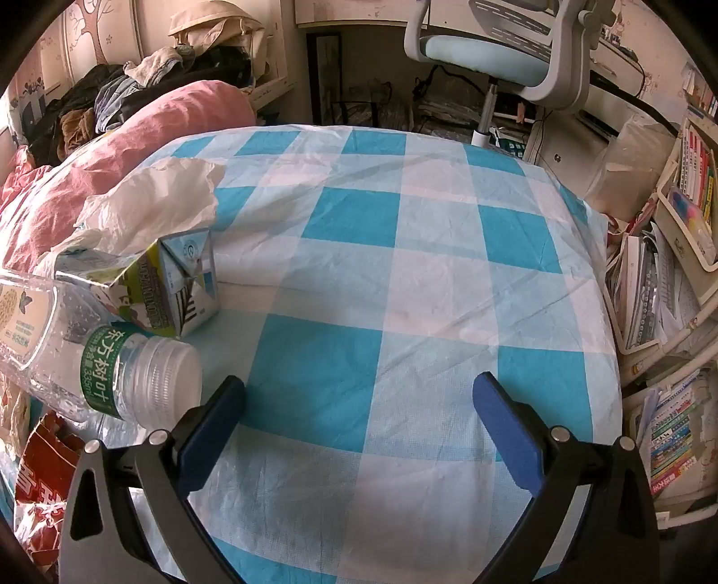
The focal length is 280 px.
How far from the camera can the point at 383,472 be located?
0.300 feet

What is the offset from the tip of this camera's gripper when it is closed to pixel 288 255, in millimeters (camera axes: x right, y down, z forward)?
(-41, -63, 24)

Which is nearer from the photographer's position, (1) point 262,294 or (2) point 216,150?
(1) point 262,294

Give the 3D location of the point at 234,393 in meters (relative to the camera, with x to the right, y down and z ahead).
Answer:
(-0.049, 0.036, 0.097)

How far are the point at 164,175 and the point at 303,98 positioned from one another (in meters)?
0.951

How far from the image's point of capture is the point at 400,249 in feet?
0.506

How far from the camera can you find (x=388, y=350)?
0.397 feet

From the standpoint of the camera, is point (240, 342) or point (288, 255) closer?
point (240, 342)

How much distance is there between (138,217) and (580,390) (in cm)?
27.6

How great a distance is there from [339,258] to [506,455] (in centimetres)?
12.5

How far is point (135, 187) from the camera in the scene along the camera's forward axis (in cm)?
12.3

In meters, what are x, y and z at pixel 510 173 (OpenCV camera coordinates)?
(0.137, -0.117, 0.203)

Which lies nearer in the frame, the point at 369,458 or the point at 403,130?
the point at 369,458

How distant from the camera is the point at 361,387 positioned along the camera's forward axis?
0.112 m

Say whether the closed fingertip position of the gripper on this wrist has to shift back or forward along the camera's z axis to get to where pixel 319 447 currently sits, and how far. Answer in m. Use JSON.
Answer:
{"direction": "back", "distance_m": 0.031}

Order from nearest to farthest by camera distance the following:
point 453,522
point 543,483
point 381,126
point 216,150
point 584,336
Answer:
point 543,483 < point 453,522 < point 584,336 < point 216,150 < point 381,126

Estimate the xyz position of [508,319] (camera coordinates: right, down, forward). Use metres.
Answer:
(0.077, 0.009, 0.127)

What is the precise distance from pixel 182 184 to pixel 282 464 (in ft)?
0.562

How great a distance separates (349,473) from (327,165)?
21.5cm

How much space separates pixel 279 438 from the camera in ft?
0.326

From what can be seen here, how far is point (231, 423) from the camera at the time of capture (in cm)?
9.1

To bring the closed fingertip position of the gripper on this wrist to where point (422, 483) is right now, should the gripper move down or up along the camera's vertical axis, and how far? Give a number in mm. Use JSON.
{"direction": "down", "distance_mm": 33}

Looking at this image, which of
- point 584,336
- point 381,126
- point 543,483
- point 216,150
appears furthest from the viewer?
point 381,126

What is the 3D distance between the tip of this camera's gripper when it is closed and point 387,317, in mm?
32

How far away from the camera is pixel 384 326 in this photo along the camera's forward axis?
128 mm

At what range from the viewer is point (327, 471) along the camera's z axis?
9.2 centimetres

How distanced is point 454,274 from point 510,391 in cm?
6.8
